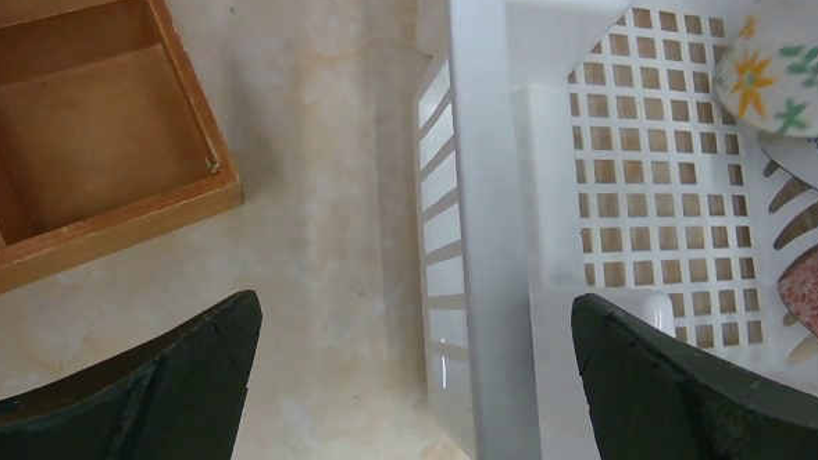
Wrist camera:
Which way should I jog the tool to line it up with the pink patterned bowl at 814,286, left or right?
right
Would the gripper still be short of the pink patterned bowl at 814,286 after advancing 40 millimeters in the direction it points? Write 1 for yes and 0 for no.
1
